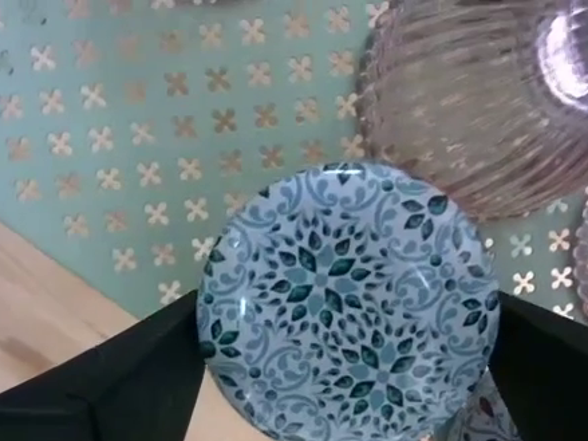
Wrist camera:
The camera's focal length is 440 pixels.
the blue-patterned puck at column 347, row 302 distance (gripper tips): 2.1 centimeters
